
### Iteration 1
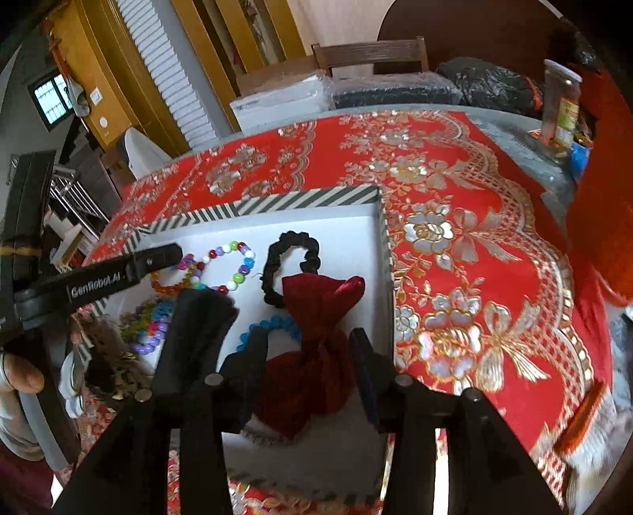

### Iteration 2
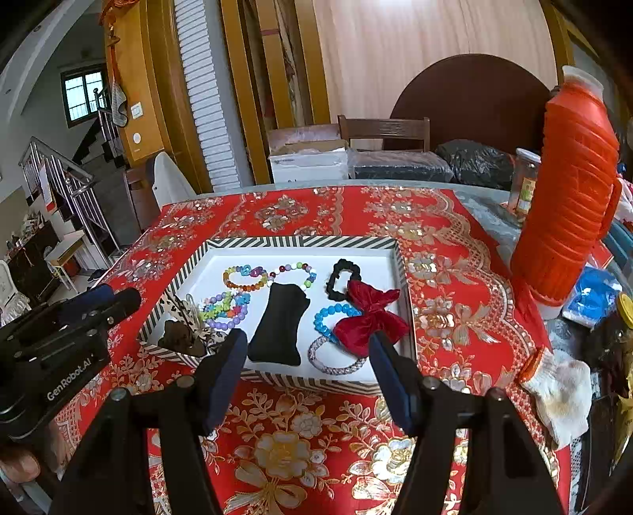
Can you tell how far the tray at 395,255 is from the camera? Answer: 13.6 inches
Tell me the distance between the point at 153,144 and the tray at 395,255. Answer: 53.5 inches
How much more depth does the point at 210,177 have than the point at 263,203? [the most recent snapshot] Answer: 25.1 inches
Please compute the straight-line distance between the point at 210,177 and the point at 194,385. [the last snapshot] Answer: 54.8 inches
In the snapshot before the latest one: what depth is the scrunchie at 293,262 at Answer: 8.4 inches
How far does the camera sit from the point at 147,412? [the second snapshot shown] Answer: 2.4 inches
